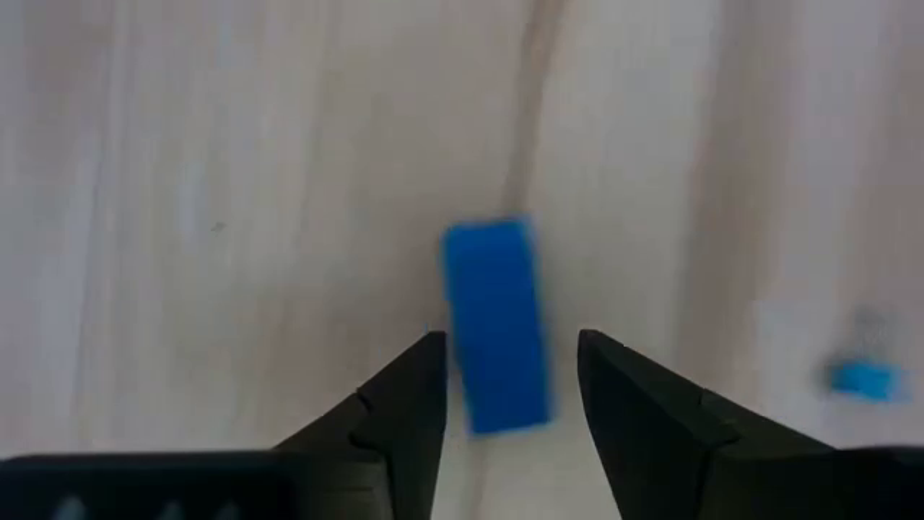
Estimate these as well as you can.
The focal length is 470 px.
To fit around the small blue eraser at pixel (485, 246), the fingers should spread 20 mm.
